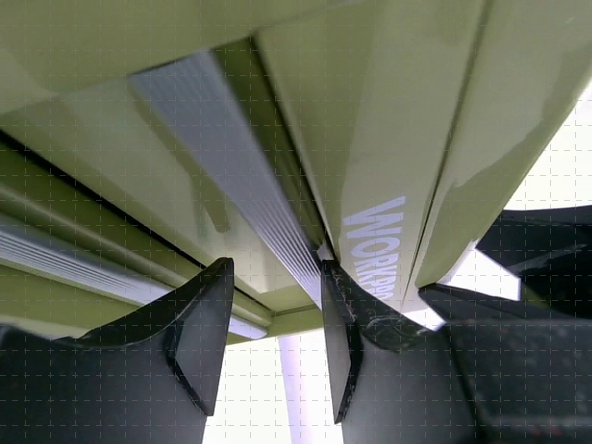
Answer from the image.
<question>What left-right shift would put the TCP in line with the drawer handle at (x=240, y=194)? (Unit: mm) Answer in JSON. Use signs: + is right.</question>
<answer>{"right_mm": -6}</answer>
